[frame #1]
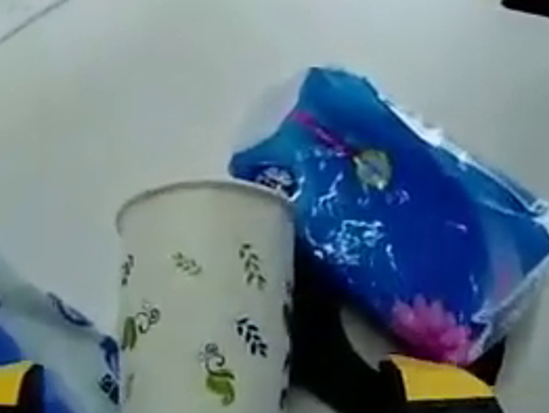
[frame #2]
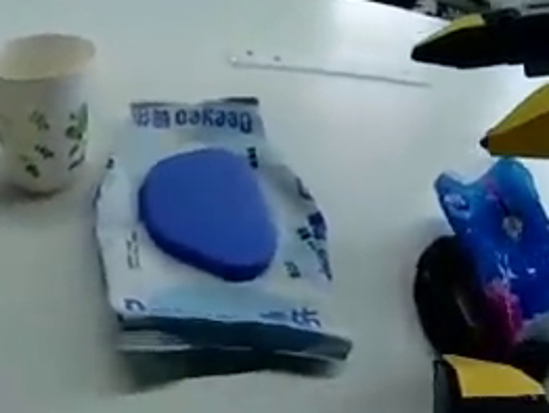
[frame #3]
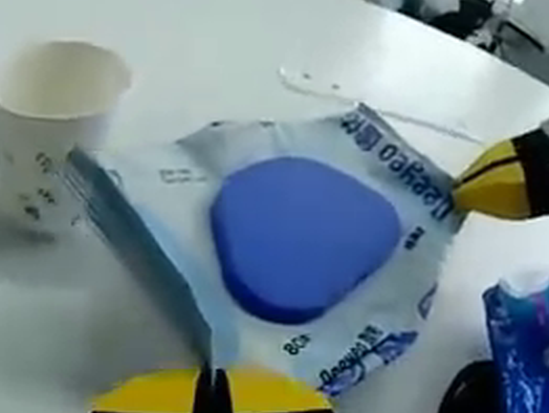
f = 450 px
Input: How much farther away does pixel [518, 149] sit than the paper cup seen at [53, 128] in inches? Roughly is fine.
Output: 3
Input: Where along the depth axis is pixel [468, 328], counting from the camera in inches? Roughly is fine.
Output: 11
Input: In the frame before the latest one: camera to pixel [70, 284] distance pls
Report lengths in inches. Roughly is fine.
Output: 8
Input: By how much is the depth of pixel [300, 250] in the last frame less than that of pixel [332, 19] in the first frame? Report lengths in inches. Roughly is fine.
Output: 6
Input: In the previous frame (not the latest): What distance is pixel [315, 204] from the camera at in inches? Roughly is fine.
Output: 11
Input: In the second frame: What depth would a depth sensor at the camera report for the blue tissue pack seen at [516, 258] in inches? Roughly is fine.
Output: 9
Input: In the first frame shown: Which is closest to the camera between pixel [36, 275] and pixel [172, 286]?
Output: pixel [172, 286]
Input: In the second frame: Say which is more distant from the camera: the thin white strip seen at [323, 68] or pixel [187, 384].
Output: thin white strip seen at [323, 68]
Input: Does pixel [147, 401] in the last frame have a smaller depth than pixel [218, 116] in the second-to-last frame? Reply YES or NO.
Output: YES
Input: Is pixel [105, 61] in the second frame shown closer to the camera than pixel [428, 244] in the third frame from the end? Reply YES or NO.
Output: NO
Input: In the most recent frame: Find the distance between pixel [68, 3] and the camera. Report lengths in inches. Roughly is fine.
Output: 17
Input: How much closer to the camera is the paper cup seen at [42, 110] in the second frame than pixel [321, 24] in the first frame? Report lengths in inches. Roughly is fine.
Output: 5
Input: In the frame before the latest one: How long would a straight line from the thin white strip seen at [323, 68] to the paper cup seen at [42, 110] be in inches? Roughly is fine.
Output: 16
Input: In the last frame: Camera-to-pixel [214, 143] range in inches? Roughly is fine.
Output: 8
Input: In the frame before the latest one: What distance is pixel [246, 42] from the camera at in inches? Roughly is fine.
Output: 22
